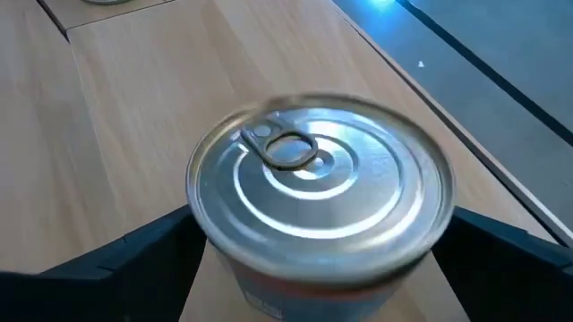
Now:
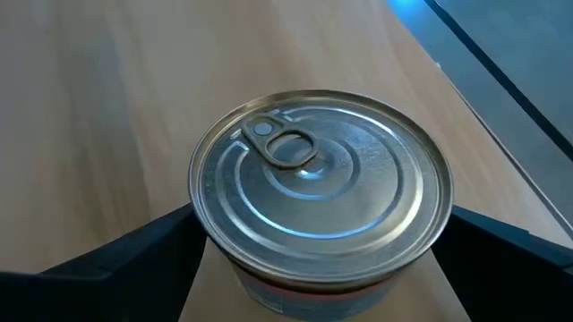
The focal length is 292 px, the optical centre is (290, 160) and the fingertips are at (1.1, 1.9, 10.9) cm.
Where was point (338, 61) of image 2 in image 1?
[299, 77]
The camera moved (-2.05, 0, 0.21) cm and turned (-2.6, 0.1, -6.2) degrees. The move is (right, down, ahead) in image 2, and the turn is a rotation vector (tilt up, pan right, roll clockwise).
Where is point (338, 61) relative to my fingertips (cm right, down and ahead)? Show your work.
In image 1: (299, 77)
Lens distortion: small
With the camera's turn undone = (299, 77) rotated by (2.6, -0.1, 6.2) degrees = (308, 64)
Disparity in x = 308 - 338 = -30 px
Pixels from centre = 308 - 290 = 18 px
Depth = (focal length × move right - pixels from centre × move ahead) / disparity = (292 × (-2.05) - 18 × 0.21) / (-30) = (-598.6 - 3.78) / (-30) = -602.38 / (-30) = 20.1 cm
Right of the camera = (x - centre x) × depth / focal length = (338 - 290) × 20.1 / 292 = 3.3 cm
Down from the camera = (y - centre y) × depth / focal length = (61 - 160) × 20.1 / 292 = -6.8 cm
Offset = (right, down, depth) - fingertips = (3.3, -6.8, 20.1) - (1.1, 1.9, 10.9) = (2.2, -8.7, 9.2) cm
Between the fingers? no
